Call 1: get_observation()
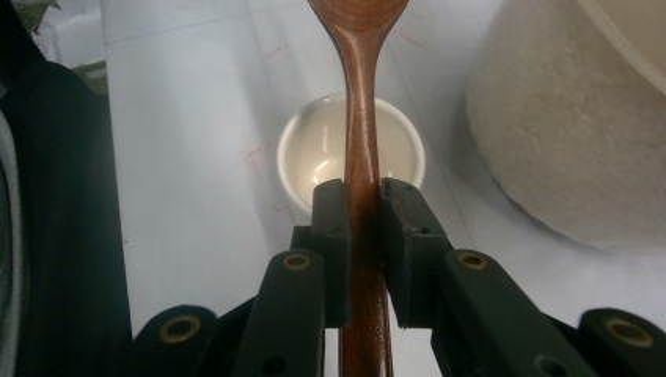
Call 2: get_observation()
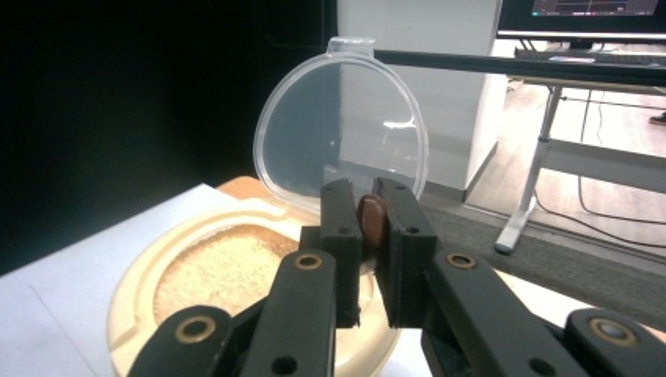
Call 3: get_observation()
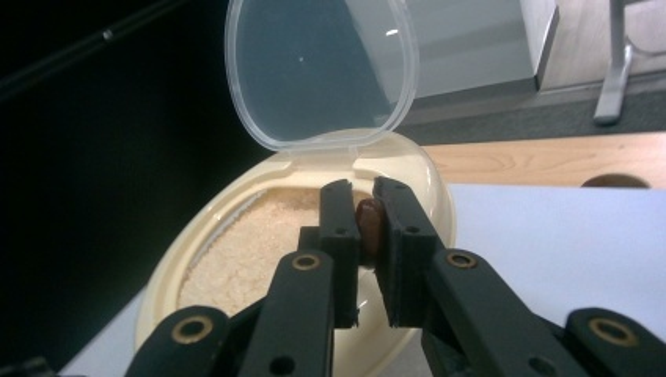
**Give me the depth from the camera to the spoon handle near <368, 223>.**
It's 9.3 centimetres away.

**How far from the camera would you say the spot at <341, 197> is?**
Close to 10.5 centimetres.

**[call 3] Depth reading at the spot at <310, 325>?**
5.4 centimetres from the camera.

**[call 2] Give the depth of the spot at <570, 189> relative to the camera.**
188.1 centimetres, roughly.

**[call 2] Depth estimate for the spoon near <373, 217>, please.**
Its depth is about 9.4 centimetres.

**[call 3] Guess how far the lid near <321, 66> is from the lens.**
Depth: 21.6 centimetres.

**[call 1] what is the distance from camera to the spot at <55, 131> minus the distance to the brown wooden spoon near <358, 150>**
by 20.4 centimetres

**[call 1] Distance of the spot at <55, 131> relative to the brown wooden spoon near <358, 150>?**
32.7 centimetres

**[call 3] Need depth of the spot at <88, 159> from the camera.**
It's roughly 102.3 centimetres from the lens.

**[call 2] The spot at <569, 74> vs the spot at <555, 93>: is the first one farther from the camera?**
no

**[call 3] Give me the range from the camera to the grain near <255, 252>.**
22.2 centimetres or so.

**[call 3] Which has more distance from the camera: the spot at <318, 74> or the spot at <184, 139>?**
The spot at <184, 139>, it's more distant.

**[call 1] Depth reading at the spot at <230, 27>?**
Its depth is about 25.2 centimetres.

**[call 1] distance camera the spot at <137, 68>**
The camera is 23.8 centimetres from the spot at <137, 68>.

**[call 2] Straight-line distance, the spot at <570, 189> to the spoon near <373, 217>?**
Roughly 221.7 centimetres.

